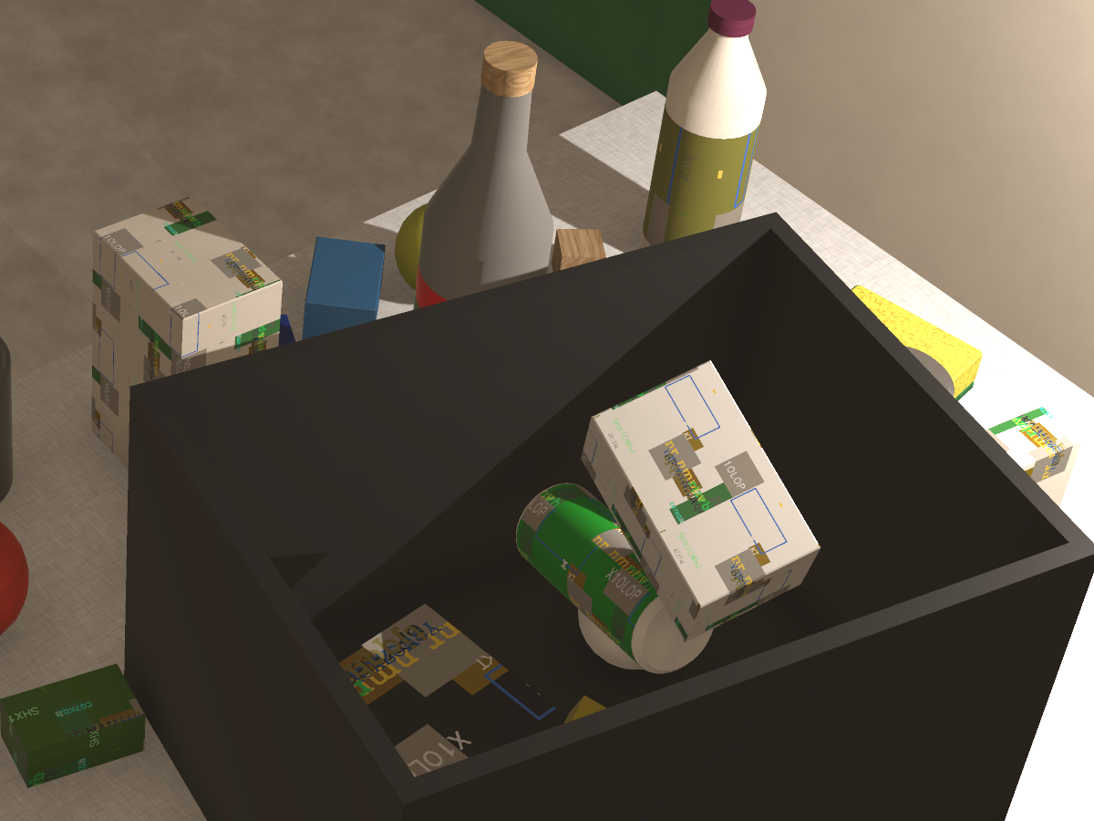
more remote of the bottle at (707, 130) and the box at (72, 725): The bottle
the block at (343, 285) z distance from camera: 1.73 meters
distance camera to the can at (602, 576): 1.44 meters
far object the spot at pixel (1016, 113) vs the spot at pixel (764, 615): The spot at pixel (1016, 113)
